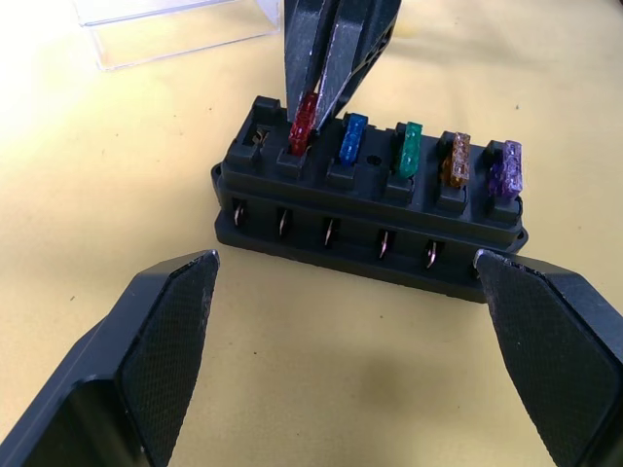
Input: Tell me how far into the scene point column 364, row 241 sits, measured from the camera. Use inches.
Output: 5.1
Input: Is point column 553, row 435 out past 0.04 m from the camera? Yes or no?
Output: yes
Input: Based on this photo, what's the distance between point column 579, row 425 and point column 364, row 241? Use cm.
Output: 7.8
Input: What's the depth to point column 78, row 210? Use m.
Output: 0.140
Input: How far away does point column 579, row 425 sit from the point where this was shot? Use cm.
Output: 6.4
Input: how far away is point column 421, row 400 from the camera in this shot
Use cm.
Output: 11.1
